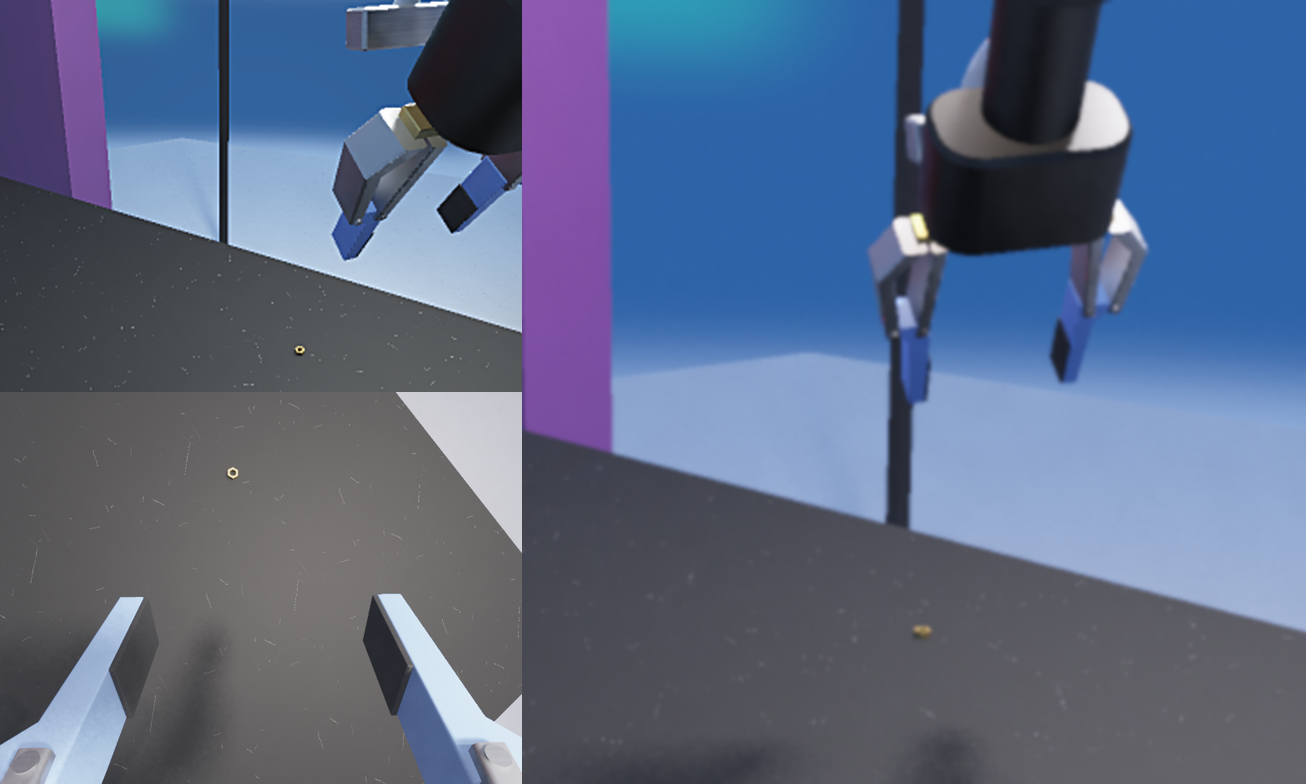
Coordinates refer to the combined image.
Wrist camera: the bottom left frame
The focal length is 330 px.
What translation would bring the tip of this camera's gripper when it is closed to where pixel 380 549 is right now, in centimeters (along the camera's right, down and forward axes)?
(12.4, -5.2, 22.6)

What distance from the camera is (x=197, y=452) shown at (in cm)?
33.1

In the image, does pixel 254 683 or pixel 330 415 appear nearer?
pixel 254 683

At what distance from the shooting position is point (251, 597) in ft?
1.07

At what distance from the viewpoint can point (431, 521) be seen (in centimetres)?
35.6

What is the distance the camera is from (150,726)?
305mm

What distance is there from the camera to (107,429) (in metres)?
0.32

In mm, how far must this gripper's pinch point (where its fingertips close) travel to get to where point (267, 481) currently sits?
248

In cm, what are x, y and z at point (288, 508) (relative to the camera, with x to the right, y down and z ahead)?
(2.8, -8.0, 33.8)

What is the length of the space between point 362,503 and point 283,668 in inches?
7.34

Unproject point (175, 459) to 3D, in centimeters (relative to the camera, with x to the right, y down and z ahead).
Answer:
(-8.4, -12.5, 32.8)

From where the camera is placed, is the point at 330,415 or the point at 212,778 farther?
the point at 330,415

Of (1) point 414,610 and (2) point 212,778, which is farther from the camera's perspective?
(1) point 414,610

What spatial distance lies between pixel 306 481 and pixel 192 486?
4.51 inches

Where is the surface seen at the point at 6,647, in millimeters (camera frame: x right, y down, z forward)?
(-225, 52, 296)

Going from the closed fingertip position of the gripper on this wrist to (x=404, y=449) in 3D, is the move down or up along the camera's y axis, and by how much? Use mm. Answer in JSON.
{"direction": "up", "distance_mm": 160}

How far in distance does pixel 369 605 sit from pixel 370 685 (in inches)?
3.16

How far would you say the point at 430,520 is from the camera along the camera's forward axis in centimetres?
35.6

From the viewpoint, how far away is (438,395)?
3.936 feet

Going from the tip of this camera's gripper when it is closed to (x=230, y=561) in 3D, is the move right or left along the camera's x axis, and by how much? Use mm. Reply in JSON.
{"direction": "left", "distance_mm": 30}

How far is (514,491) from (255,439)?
50.22 inches

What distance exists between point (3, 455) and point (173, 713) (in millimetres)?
285

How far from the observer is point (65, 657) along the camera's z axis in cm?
30.1

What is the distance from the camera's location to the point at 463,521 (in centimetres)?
36.1

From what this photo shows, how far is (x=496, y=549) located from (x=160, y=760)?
40.3 centimetres
